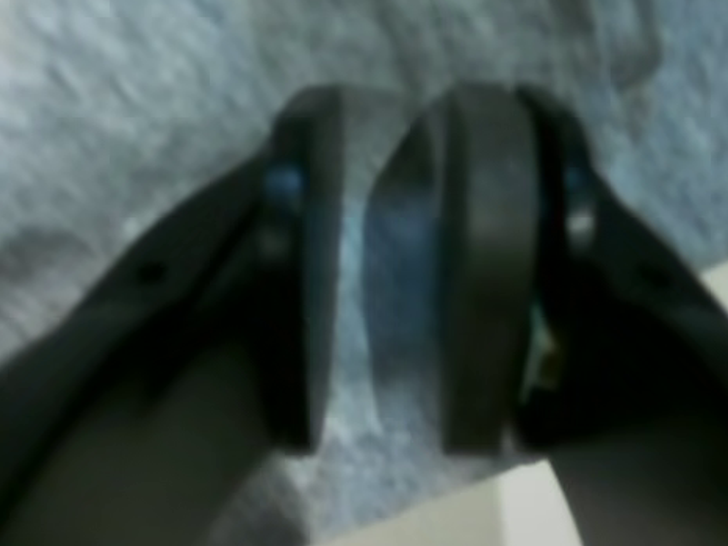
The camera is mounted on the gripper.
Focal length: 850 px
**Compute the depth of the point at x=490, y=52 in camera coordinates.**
114 mm or so.

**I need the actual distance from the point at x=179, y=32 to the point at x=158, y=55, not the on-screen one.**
It's about 4 mm.

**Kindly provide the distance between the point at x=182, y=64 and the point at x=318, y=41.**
The distance is about 18 mm.

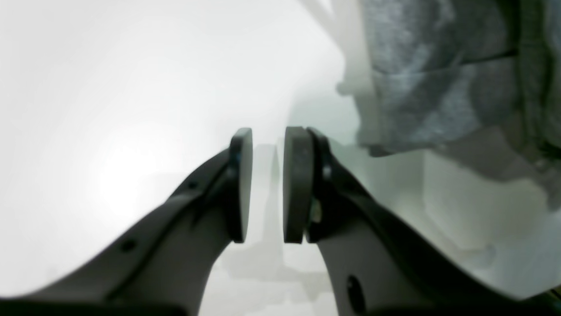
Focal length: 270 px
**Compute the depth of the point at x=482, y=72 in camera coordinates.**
134 mm or so.

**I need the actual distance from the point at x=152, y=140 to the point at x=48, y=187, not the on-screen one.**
It's about 69 mm.

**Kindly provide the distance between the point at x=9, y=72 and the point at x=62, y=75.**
The distance is about 31 mm.

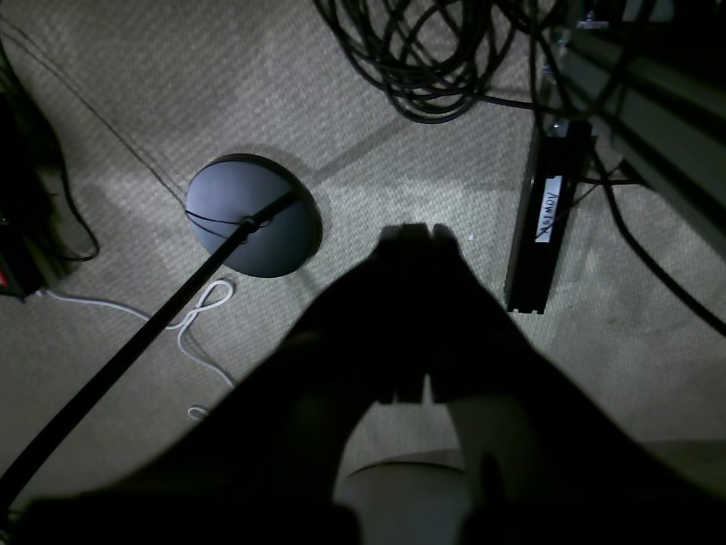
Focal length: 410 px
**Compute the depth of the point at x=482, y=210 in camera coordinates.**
340 mm or so.

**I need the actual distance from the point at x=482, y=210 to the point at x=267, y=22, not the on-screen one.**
It's about 214 mm.

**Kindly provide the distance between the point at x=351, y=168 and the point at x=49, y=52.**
The distance is about 260 mm.

